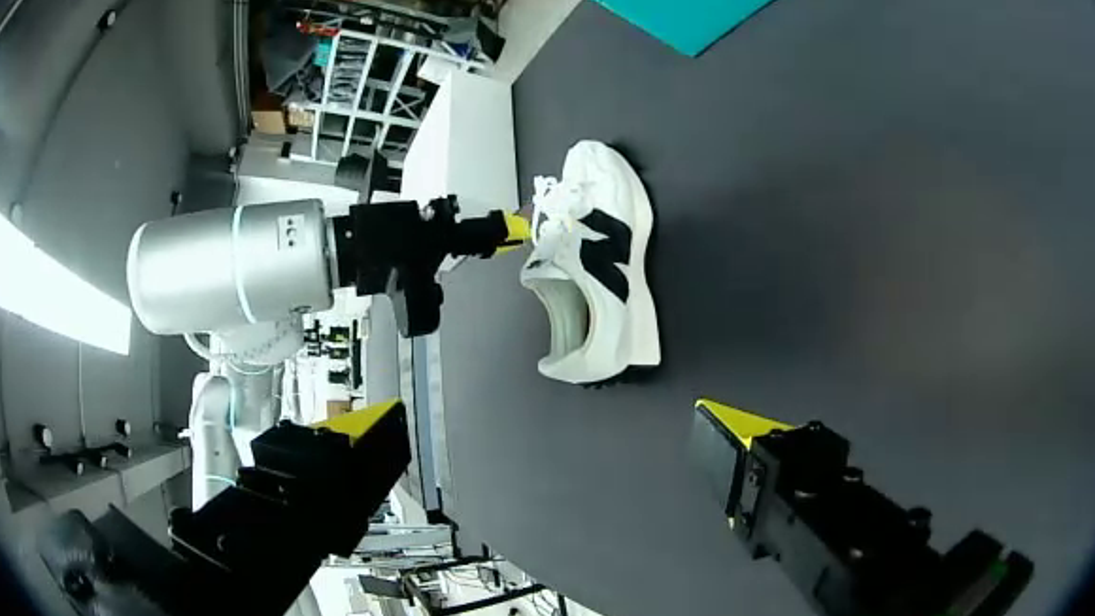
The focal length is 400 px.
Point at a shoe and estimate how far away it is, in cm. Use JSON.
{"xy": [591, 218], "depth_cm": 42.0}
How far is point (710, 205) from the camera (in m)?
0.37
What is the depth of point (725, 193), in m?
0.35
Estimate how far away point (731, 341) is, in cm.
33.2
